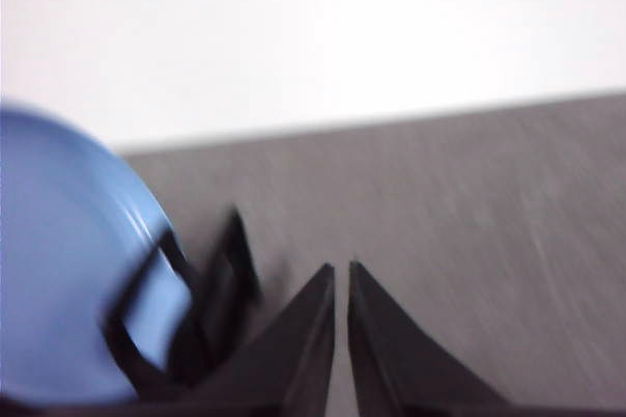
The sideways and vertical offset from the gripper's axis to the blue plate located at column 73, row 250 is 18.7 cm left and 10.1 cm down.
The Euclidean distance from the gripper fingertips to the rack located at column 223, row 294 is 21.3 cm.
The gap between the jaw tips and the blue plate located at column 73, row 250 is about 27.9 cm.
